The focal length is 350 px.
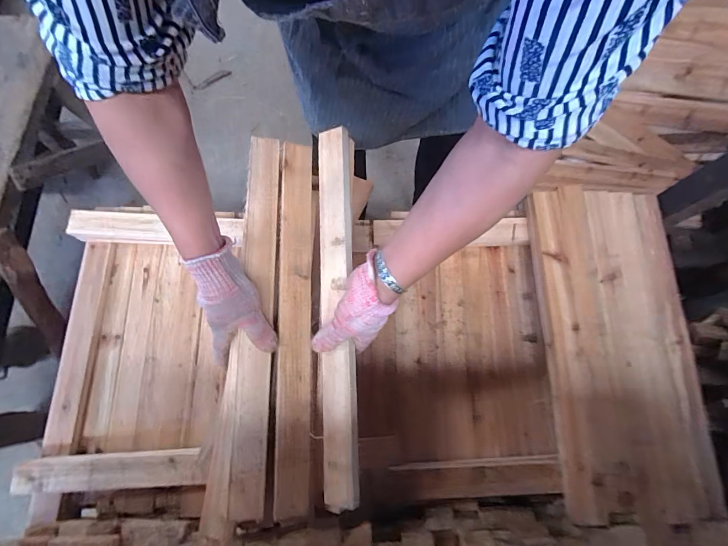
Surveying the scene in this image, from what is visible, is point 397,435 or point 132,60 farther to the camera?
point 397,435

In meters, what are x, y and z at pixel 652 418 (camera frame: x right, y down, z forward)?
(0.436, 0.219, 0.533)

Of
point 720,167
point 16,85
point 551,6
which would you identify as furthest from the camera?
point 16,85

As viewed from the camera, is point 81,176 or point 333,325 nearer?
point 333,325

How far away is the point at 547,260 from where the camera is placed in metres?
0.593

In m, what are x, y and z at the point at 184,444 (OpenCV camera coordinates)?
(-0.288, 0.274, 0.566)

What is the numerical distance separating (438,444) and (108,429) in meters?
0.532

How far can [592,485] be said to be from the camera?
0.515m

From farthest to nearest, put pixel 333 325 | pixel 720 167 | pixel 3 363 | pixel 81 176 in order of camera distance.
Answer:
1. pixel 81 176
2. pixel 3 363
3. pixel 720 167
4. pixel 333 325

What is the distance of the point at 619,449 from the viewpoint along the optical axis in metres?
0.525

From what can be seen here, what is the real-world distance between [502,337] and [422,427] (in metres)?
0.213

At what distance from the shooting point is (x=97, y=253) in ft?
2.002

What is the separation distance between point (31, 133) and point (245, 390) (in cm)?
74.0

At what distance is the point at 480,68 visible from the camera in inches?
10.42

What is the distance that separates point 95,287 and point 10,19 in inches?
26.19

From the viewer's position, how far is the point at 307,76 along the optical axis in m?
0.552

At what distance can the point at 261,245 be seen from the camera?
0.490 meters

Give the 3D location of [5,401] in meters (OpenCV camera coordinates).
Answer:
(-0.881, 0.317, 0.869)

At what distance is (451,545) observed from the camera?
0.491 m

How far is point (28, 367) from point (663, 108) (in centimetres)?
184.7

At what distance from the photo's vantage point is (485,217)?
0.338m

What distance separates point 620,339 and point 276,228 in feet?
1.846
